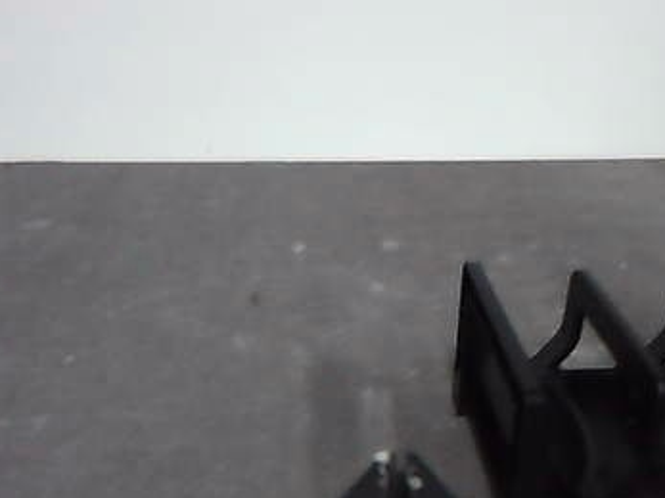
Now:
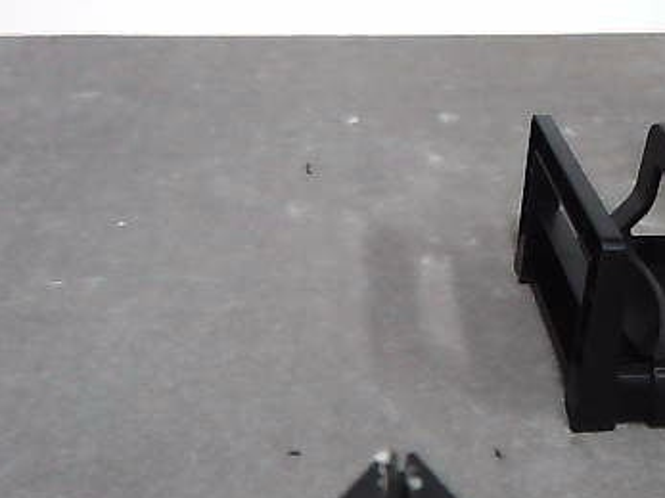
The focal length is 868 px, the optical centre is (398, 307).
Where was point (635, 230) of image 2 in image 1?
[564, 365]
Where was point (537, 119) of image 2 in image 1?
[467, 266]
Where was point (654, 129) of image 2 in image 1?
[575, 275]
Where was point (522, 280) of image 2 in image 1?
[459, 412]
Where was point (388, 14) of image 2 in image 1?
[334, 141]
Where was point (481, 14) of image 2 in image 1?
[423, 141]
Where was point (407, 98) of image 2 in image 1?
[352, 226]
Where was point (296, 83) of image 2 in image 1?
[245, 210]
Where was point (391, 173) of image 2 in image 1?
[336, 303]
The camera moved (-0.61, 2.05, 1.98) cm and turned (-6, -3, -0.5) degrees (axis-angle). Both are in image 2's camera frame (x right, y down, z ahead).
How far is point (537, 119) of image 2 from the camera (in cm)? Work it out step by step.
In image 1: (467, 266)
Lens distortion: small
Corrected for the turn = (467, 266) rotated by (6, 3, 0.5) degrees = (515, 174)
Parallax in y = 174 − 119 = 55 px
Pixels from centre = 174 − 307 = -133 px
Depth = (focal length × move down − pixels from centre × move ahead) ÷ parallax = (868 × 2.05 − (-133) × 1.98) ÷ 55 = (1779.4 − (-263.34)) ÷ 55 = 2042.74 ÷ 55 = 37.1 cm
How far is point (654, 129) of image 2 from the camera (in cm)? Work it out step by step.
In image 1: (575, 275)
Lens distortion: small
Corrected for the turn = (575, 275) rotated by (6, 3, 0.5) degrees = (626, 184)
Parallax in y = 184 − 129 = 55 px
Pixels from centre = 184 − 307 = -123 px
Depth = (focal length × move down − pixels from centre × move ahead) ÷ parallax = (868 × 2.05 − (-123) × 1.98) ÷ 55 = (1779.4 − (-243.54)) ÷ 55 = 2022.94 ÷ 55 = 36.8 cm
